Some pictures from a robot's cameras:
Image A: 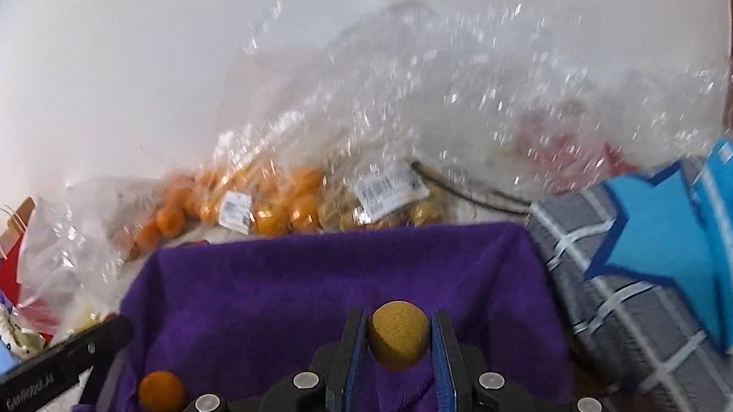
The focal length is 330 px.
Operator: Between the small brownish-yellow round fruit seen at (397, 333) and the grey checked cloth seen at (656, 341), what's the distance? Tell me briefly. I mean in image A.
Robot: Straight line: 11.7 cm.
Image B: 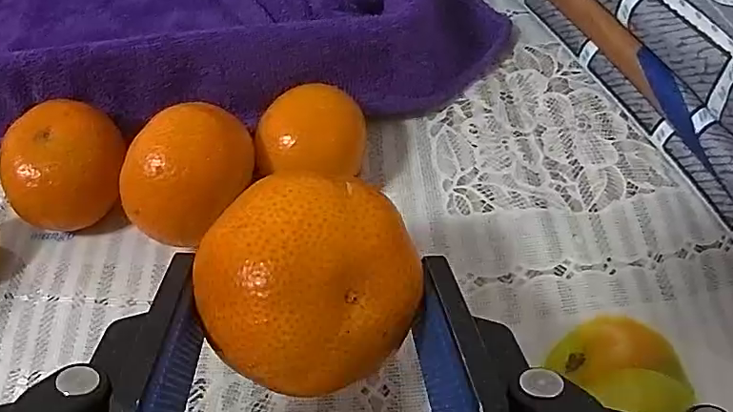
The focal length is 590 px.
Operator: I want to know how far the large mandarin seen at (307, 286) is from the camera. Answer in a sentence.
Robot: I'd estimate 9.5 cm.
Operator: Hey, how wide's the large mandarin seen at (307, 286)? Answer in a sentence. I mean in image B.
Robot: That'd be about 4.1 cm.
